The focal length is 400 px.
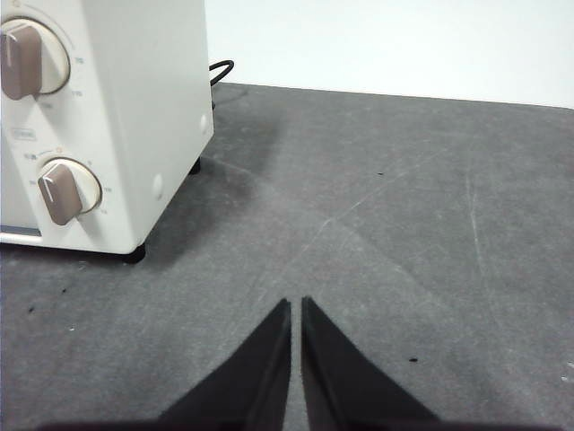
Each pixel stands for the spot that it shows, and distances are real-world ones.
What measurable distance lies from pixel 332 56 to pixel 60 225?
525 mm

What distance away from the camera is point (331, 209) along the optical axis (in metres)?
0.379

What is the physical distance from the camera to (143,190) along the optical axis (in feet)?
0.880

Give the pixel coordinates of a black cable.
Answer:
(228, 68)

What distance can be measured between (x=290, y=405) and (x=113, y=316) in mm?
128

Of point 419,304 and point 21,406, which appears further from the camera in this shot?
point 419,304

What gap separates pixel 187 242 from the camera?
0.327 meters

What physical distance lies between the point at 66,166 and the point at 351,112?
0.444 m

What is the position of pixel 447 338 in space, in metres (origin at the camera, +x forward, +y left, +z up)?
(0.260, -0.098, -0.080)

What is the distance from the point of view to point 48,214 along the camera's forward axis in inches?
10.11

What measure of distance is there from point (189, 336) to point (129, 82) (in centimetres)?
15.6

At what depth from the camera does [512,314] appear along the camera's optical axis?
0.922 ft

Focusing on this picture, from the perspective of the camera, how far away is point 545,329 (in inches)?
10.67

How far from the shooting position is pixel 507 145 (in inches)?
20.81

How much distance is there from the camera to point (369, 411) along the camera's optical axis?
0.067m

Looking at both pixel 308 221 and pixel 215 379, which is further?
pixel 308 221

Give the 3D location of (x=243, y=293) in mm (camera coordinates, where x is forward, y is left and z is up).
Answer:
(284, 36, -56)

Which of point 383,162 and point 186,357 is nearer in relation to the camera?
point 186,357
